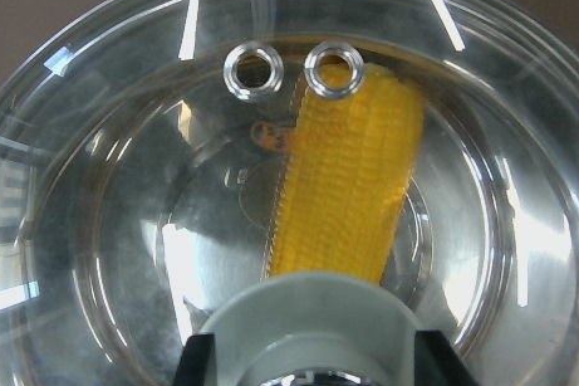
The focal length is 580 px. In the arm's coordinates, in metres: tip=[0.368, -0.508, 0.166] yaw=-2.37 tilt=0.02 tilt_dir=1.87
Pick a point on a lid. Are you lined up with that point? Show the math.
Lid: at (107, 209)
Where the gripper would land: (314, 361)
Error right in the image ≈ -0.084 m
Error up in the image ≈ 0.022 m
Image right, in the arm's axes = (cos(yaw), sin(yaw)) = (cos(-2.37), sin(-2.37)) = (-0.717, -0.697)
Image up, in the arm's axes = (-sin(yaw), cos(yaw)) = (0.697, -0.717)
Move = error right × image right + error up × image up = -0.084 × (-0.717, -0.697) + 0.022 × (0.697, -0.717) = (0.076, 0.043) m
Goal = tip + move = (0.368, -0.508) + (0.076, 0.043) = (0.444, -0.465) m
Distance to move = √(0.076² + 0.043²) = 0.087 m
Lined up (within 0.02 m)? 0.087 ≥ 0.02, so no
